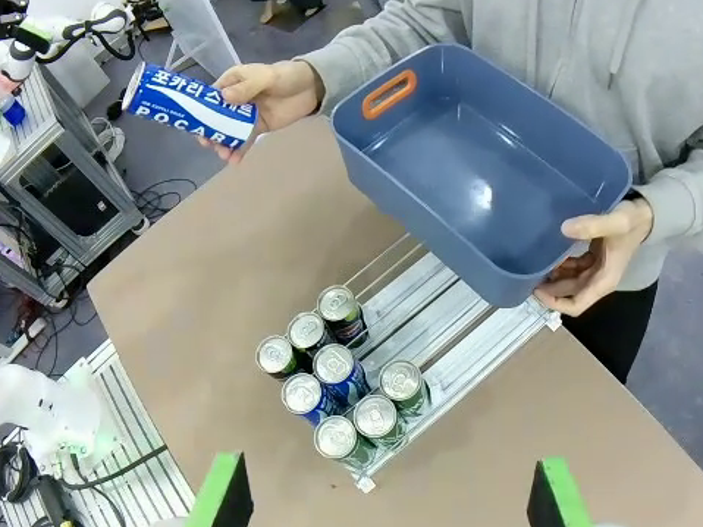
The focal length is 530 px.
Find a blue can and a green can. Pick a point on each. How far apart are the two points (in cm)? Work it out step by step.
Blue can: pixel (170, 99), depth ≈ 44.4 cm
Green can: pixel (338, 441), depth ≈ 61.2 cm
Offset across the image ≈ 38.2 cm
Depth offset = 61.2 − 44.4 = 16.8 cm
Straight-line distance = √(offset across the image² + depth offset²) = √(38.2² + 16.8²) = 41.7 cm
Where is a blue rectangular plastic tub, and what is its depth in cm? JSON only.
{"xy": [455, 147], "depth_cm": 60.9}
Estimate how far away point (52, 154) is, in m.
2.029
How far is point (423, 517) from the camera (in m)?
0.695
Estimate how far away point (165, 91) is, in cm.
43.7
